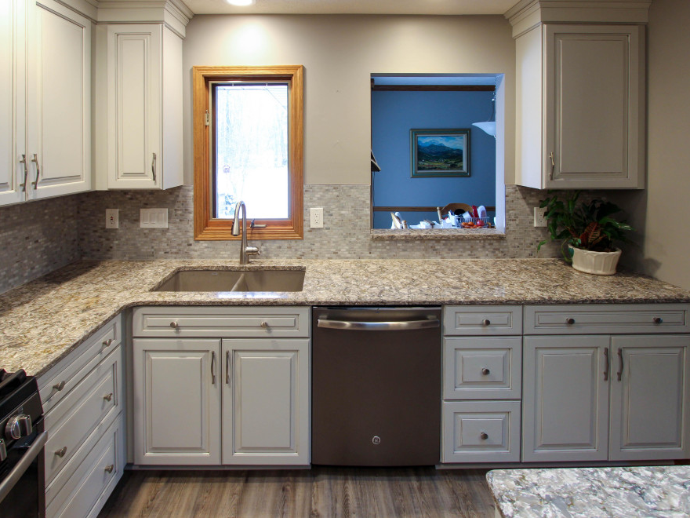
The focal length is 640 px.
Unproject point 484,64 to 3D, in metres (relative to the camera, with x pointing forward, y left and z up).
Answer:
(3.25, -0.71, 0.99)

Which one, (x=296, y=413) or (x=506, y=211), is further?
(x=506, y=211)

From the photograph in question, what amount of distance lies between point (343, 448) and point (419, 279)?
818 mm

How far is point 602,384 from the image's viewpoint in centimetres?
264

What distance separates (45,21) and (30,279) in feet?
3.59

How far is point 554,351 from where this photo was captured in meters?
2.63

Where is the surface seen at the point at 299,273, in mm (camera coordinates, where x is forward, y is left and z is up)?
(3215, 226, -73)

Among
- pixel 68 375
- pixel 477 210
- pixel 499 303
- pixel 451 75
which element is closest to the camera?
pixel 68 375

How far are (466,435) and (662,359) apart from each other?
2.85 feet

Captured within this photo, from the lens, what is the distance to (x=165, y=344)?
8.54 ft

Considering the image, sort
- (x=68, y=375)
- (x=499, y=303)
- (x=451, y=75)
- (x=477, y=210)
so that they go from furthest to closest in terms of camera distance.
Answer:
(x=477, y=210), (x=451, y=75), (x=499, y=303), (x=68, y=375)

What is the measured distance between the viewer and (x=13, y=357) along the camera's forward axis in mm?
1836

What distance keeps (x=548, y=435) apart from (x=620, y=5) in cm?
196

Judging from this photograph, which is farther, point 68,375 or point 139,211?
point 139,211

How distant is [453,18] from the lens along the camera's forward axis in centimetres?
324

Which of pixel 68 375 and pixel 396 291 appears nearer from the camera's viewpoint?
pixel 68 375

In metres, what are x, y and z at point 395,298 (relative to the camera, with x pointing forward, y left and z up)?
(2.58, -0.20, -0.16)

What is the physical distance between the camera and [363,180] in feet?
10.9

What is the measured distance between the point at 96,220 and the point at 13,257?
652 millimetres

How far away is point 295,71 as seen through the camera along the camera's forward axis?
3241 millimetres

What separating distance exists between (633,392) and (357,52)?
6.76 feet

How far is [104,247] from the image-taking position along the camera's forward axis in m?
3.33

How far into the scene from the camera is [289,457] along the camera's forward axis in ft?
8.81
